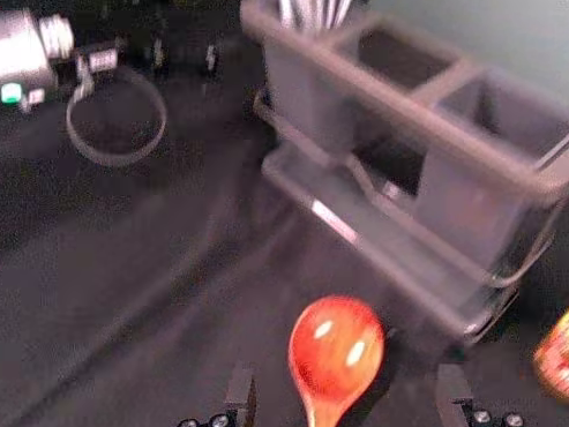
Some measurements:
- Guess how far the spot at pixel 186,343 is from the lens.
- 13.1 inches
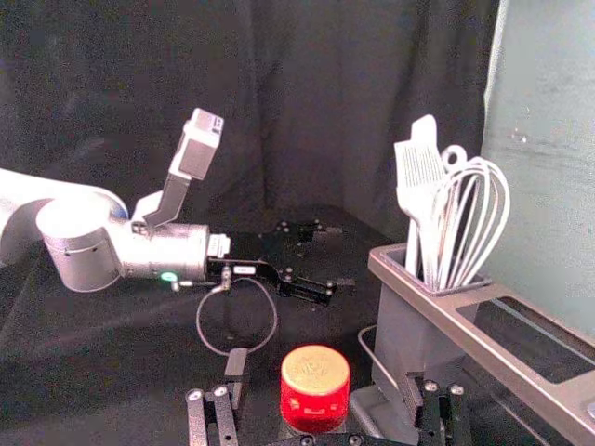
- Guess how far the spot at pixel 298,391 is from the lens.
- 5.6 inches
